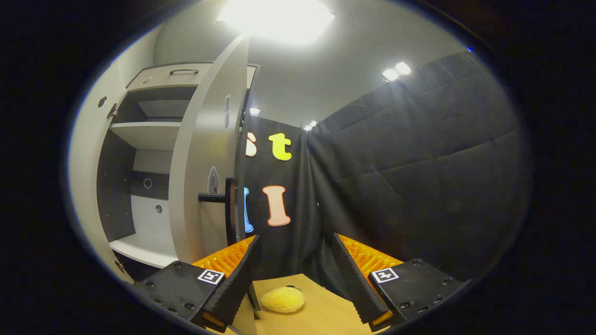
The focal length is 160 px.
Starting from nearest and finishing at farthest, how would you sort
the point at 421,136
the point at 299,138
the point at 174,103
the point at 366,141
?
the point at 174,103, the point at 421,136, the point at 366,141, the point at 299,138

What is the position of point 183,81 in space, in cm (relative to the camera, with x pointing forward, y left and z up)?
(34.9, 41.2, 36.1)

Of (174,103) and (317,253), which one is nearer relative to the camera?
(174,103)

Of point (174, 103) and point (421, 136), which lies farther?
point (421, 136)

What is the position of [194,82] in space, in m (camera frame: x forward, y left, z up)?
(0.371, 0.364, 0.348)

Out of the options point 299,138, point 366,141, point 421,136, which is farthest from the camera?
point 299,138

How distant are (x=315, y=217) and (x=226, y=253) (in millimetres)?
1109

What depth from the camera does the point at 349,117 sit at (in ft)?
3.570

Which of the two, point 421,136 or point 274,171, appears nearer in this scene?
point 421,136

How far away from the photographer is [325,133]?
128.1 cm

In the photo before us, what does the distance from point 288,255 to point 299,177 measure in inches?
27.34

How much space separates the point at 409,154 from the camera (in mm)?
679

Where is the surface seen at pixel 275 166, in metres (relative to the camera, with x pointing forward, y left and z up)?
(1.138, 0.164, 0.006)

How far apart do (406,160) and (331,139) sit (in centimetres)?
65.0

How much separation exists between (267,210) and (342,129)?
874 mm

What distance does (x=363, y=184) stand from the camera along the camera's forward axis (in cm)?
91.2

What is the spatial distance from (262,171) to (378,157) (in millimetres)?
777

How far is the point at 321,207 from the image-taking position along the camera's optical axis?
1149 millimetres

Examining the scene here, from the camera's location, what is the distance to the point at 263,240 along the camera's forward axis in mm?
901

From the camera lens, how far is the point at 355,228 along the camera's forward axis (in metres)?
0.903

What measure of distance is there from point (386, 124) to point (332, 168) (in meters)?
0.538

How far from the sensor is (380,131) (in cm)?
85.7

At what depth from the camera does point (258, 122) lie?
1.175m
